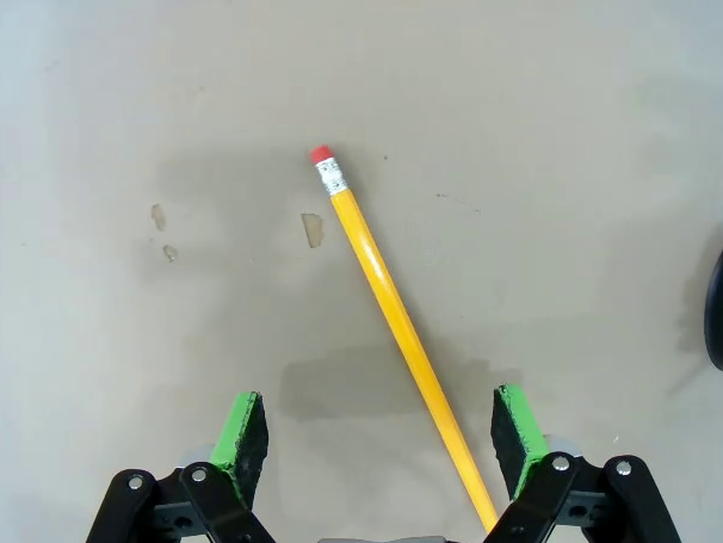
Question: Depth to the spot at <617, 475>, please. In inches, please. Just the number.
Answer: 3.3

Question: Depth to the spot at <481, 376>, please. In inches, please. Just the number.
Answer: 6.4

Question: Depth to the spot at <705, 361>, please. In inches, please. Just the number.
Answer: 6.6

